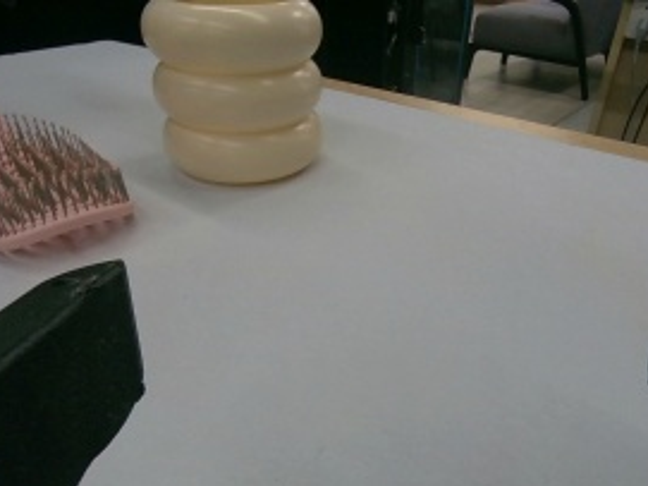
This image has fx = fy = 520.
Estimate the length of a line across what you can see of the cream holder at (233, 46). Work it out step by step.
Real size: about 9.6 cm
Edges: (154, 92), (319, 92)
Size in pixels = 319 - 154 = 165 px
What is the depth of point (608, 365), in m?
0.197
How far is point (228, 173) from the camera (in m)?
0.312
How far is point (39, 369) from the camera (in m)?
0.062
